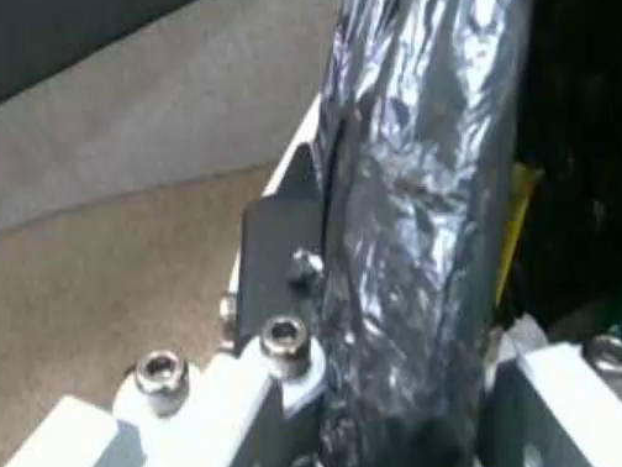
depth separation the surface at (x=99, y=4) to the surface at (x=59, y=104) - 11.0 centimetres.
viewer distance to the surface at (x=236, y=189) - 49.6 centimetres.
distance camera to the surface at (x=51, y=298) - 47.5 centimetres.
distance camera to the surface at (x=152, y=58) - 40.8 centimetres.
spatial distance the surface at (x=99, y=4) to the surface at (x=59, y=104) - 13.2 centimetres.
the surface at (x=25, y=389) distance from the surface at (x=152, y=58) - 21.3 centimetres.
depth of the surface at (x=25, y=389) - 44.1 centimetres.
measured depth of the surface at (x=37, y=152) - 45.3 centimetres.
